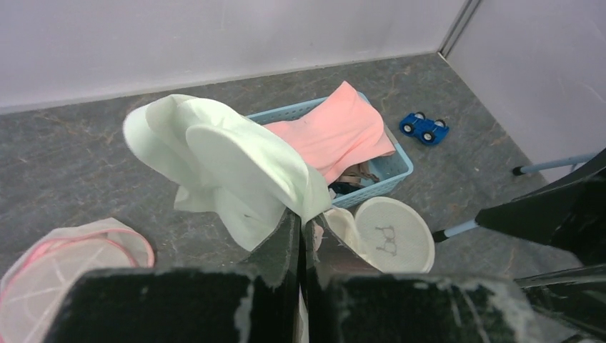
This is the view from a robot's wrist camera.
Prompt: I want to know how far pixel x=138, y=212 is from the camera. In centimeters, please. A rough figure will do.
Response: 52 cm

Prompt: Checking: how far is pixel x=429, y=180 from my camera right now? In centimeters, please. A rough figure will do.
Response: 64 cm

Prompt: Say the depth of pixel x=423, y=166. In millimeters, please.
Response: 654 mm

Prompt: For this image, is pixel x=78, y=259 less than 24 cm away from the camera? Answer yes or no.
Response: no

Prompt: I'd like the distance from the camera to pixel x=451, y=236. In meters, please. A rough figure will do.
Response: 0.57 m

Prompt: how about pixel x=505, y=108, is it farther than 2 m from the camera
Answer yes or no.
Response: no

